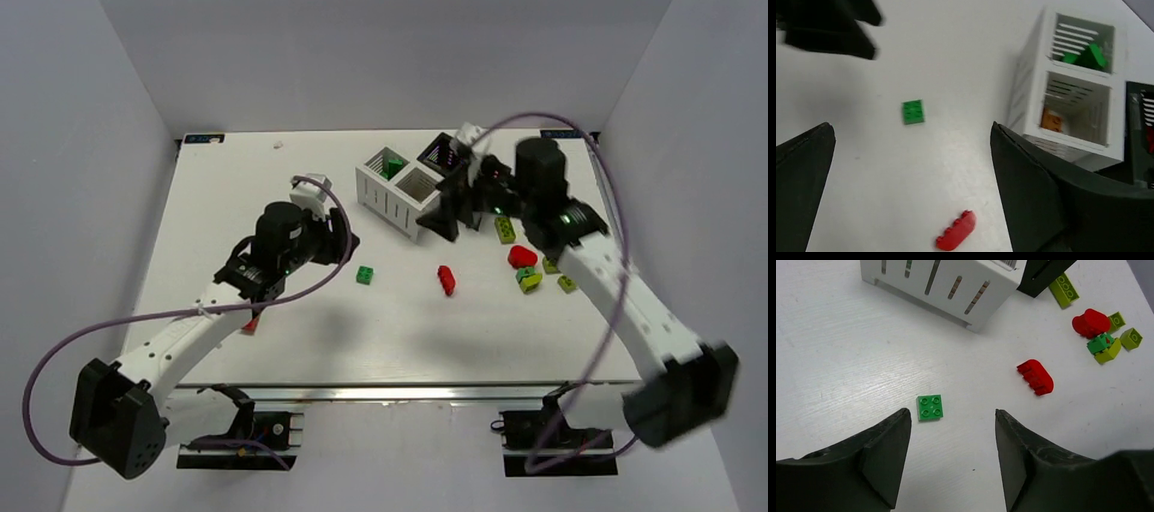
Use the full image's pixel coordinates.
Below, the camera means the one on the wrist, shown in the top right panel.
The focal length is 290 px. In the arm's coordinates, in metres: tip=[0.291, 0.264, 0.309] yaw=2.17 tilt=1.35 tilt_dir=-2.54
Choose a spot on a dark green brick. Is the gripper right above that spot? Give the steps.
Dark green brick: at (1088, 56)
Where the gripper would land: (923, 201)
Error right in the picture ≈ 0.217 m
Error up in the picture ≈ 0.167 m
Picture right, in the arm's axes = (cos(yaw), sin(yaw)) = (cos(2.17), sin(2.17)) = (-0.564, 0.826)
Picture up, in the arm's axes = (-sin(yaw), cos(yaw)) = (-0.826, -0.564)
Move = error right · picture right + error up · picture up = 0.217 · (-0.564, 0.826) + 0.167 · (-0.826, -0.564) = (-0.260, 0.085) m
Goal = tip + move = (0.291, 0.264) + (-0.260, 0.085) = (0.031, 0.349) m
Distance to move = √((-0.260)² + 0.085²) = 0.274 m
Lined up (within 0.02 m)? 0.274 ≥ 0.02, so no
